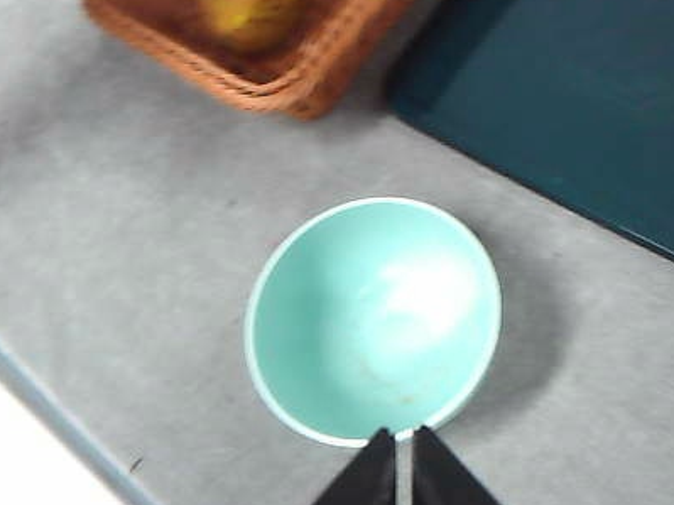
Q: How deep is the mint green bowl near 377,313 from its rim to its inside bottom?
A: approximately 0.048 m
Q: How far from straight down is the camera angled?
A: approximately 32°
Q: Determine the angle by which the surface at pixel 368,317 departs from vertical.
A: approximately 69°
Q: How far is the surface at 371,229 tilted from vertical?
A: approximately 23°
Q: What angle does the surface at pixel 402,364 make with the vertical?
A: approximately 86°
